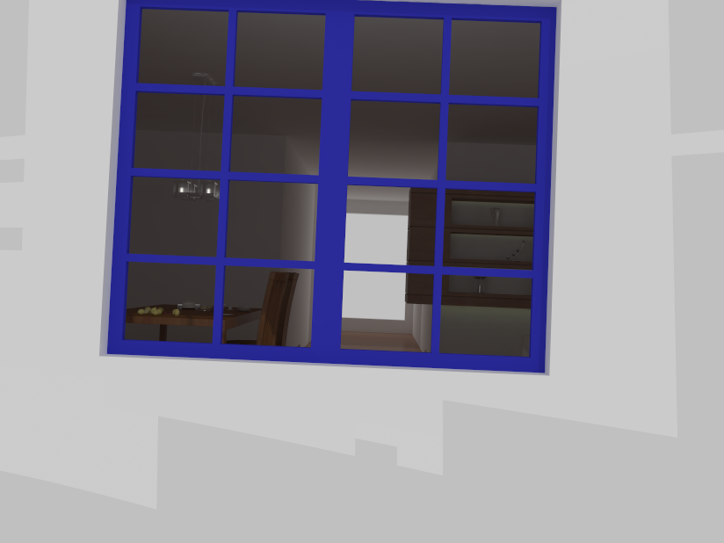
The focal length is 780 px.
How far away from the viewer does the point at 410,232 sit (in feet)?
25.5

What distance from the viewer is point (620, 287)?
9.59 ft

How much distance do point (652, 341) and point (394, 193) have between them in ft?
34.9

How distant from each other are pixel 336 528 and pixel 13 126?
1959 millimetres

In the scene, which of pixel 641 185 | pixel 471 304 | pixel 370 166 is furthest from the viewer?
pixel 370 166

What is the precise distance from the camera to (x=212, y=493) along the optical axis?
296 centimetres

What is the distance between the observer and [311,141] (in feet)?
27.9

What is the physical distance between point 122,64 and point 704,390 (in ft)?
8.40

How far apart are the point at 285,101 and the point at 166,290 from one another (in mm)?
2723

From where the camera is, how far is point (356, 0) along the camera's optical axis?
304cm

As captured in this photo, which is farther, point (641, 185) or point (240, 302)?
point (240, 302)

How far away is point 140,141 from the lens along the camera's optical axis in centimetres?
822

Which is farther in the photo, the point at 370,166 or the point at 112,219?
the point at 370,166

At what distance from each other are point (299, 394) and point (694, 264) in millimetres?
1566

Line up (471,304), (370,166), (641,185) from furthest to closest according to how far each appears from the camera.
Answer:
(370,166) > (471,304) > (641,185)

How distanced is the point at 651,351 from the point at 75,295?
2.18 metres

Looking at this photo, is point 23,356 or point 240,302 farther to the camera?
point 240,302

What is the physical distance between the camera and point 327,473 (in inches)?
116

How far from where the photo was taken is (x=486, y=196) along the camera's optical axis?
7.76 meters

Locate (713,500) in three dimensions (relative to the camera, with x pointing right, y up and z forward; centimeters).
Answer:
(130, -85, 291)

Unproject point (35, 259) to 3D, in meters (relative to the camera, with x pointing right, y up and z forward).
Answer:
(-1.24, 0.05, 2.98)

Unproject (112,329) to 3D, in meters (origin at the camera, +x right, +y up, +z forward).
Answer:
(-0.97, -0.23, 3.05)

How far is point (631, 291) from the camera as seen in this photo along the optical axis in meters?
2.92
